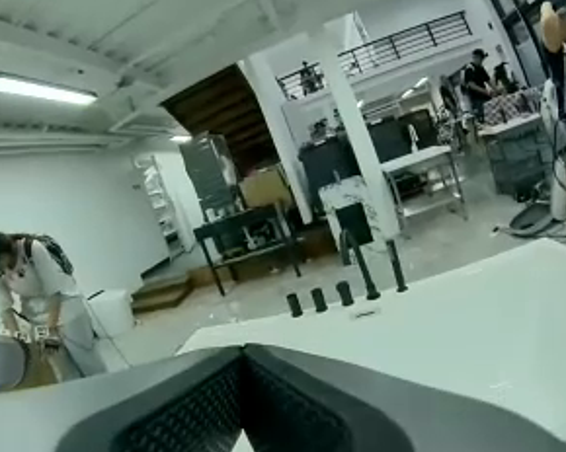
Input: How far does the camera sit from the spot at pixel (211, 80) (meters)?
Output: ~3.79 m
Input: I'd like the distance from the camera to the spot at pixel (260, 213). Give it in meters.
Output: ~3.05 m
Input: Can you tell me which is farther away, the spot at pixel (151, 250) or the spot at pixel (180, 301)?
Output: The spot at pixel (151, 250)
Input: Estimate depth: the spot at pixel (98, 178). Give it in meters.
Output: ~3.98 m
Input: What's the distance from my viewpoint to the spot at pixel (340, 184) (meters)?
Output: ~2.84 m
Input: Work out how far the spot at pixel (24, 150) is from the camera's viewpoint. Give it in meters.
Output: ~2.71 m
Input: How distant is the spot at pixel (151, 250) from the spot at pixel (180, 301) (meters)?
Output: ~1.56 m
